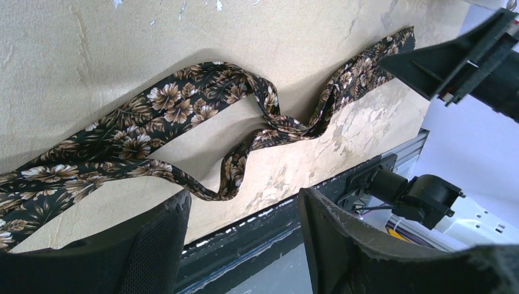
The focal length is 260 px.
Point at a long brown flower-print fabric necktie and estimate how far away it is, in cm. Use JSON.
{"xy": [101, 155], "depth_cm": 18.2}
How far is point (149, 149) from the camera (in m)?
0.204
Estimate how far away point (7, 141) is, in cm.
14.9
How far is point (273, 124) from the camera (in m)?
0.268
